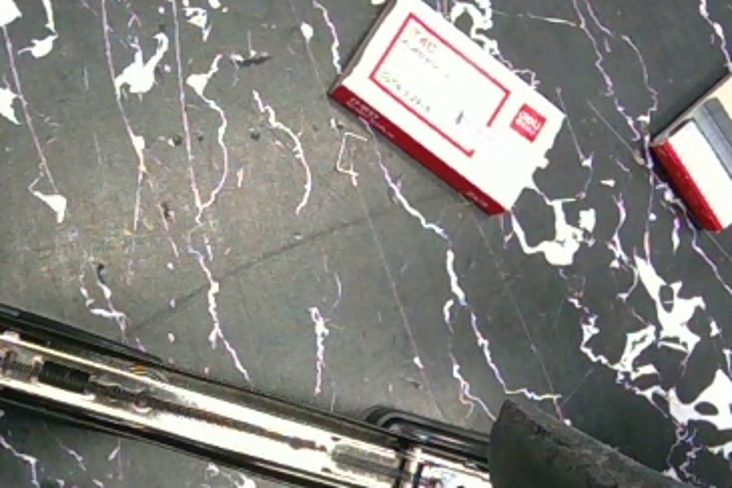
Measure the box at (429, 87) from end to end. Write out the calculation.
True size ≈ 7.0 cm
Endpoints: (365, 40), (538, 168)
Size in pixels = √((538 - 365)² + (168 - 40)²) = 215 px
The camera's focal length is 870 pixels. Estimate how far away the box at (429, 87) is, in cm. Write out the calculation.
Depth = focal length · true size / size in pixels = 870 · 7.0 / 215 = 28.3 cm
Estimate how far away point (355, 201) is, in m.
0.28
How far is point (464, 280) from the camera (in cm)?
28.8
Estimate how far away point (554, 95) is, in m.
0.29
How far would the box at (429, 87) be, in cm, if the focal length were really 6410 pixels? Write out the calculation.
Depth = focal length · true size / size in pixels = 6410 · 7.0 / 215 = 208.7 cm
